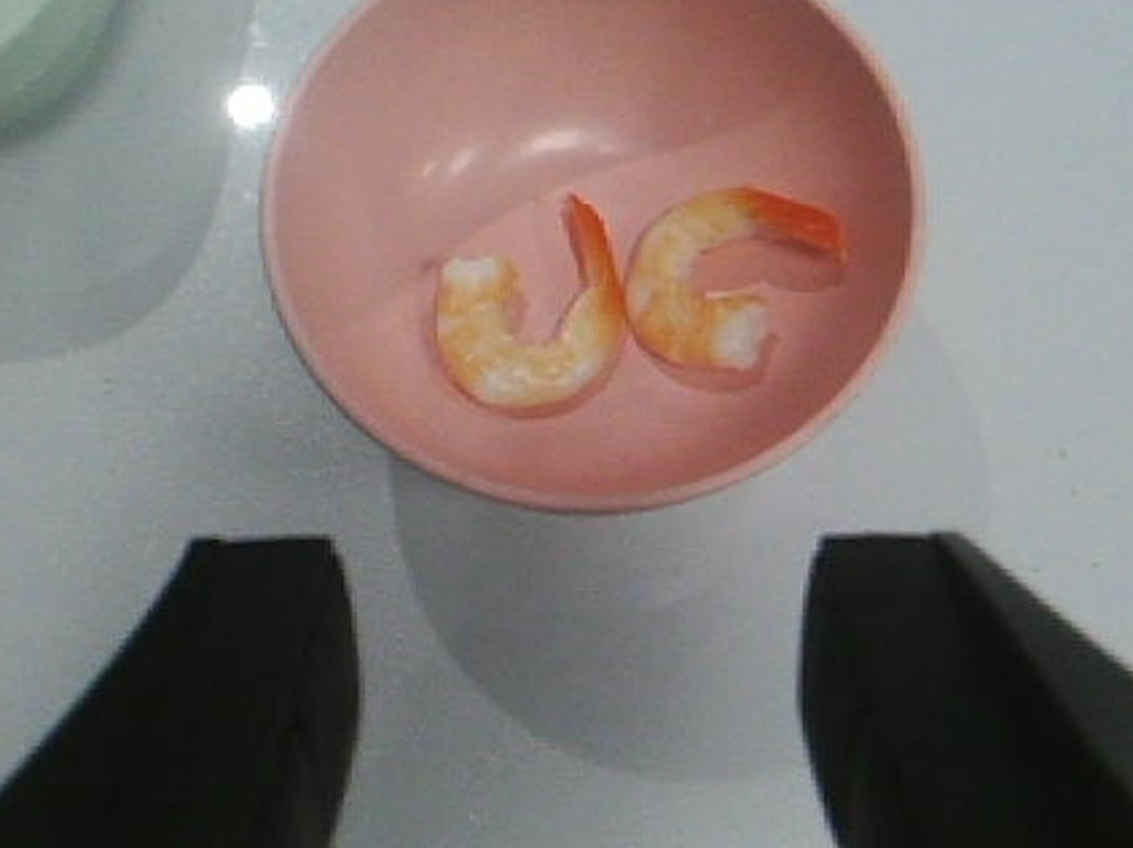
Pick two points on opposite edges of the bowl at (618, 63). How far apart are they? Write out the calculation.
Real size: about 13.6 cm
Edges: (264, 216), (919, 216)
Size in the image = 919 - 264 = 655 px
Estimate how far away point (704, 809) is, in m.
0.281
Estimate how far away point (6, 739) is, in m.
0.291
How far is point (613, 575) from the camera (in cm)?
30.1
